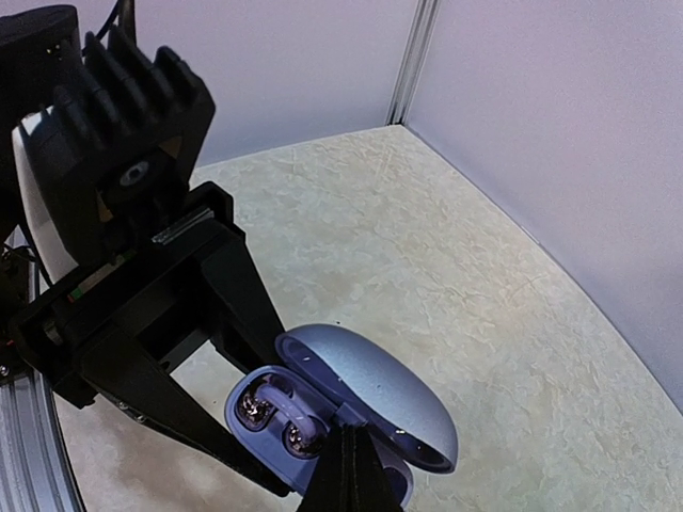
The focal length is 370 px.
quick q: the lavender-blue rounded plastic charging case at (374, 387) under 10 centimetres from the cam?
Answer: yes
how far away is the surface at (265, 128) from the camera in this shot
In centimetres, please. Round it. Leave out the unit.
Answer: 63
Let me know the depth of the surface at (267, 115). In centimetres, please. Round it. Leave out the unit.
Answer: 61
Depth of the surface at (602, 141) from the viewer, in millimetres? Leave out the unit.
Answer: 423
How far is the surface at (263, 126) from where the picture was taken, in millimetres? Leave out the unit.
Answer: 618
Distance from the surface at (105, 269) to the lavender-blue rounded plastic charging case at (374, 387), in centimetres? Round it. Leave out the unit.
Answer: 9
